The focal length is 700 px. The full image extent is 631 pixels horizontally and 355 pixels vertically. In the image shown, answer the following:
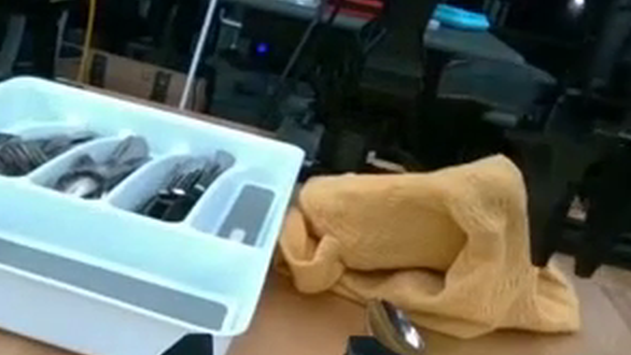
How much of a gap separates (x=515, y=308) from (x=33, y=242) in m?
0.339

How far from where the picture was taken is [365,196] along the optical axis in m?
0.506

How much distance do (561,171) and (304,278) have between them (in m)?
0.172

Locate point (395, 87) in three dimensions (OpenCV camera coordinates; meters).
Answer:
(0.074, -0.087, 0.722)

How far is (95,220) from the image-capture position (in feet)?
1.495

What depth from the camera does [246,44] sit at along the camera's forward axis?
1.164 metres

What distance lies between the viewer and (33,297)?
0.345m

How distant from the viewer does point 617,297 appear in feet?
2.274

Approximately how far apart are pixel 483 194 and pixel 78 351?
10.90 inches

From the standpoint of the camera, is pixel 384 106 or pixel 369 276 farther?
pixel 384 106

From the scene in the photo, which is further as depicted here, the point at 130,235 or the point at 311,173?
the point at 311,173

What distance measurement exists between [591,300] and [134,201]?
1.374 feet

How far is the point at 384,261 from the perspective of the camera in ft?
1.663

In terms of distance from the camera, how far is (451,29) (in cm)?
123.2

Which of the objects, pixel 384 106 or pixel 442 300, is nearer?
pixel 442 300

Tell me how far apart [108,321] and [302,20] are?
827 mm

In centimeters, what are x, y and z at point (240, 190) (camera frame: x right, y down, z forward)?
(-7.5, 1.3, 67.8)

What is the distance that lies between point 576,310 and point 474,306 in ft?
0.398

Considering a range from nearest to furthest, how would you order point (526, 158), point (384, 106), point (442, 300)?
point (526, 158) < point (442, 300) < point (384, 106)

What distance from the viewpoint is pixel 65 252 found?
459 millimetres

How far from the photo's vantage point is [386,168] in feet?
2.574

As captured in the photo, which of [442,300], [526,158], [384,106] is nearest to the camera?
[526,158]

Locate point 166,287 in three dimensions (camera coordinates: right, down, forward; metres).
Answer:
(-0.100, 0.074, 0.457)
